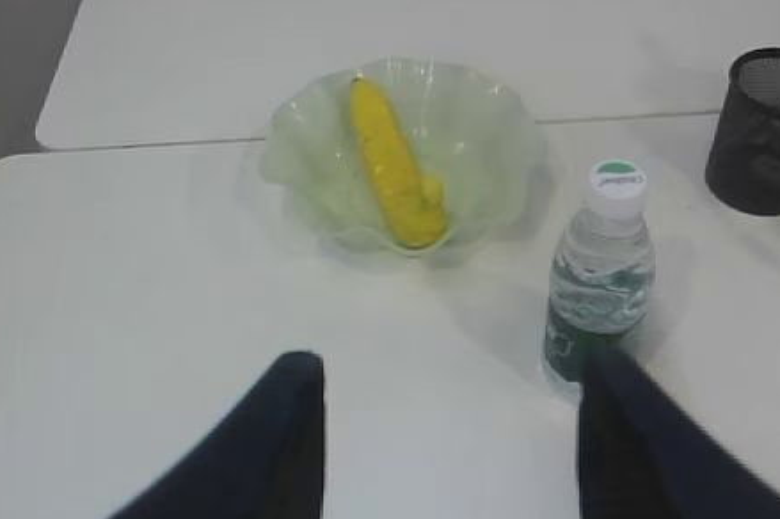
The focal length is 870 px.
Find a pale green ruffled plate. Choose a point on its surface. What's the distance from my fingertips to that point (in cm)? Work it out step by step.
Where the fingertips would meet: at (453, 413), depth ≈ 12.0 cm
Pale green ruffled plate: at (468, 127), depth ≈ 73.5 cm
Forward = object depth - fingertip depth = 73.5 - 12.0 = 61.5 cm
Right of the fingertips ≈ 2.4 cm
Down from the fingertips ≈ -7.9 cm
Straight-line distance = √(forward² + right² + down²) = √(61.5² + 2.4² + (-7.9)²) = 62.1 cm
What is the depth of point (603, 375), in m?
0.108
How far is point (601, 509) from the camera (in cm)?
10.6
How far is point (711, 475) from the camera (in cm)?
8.5
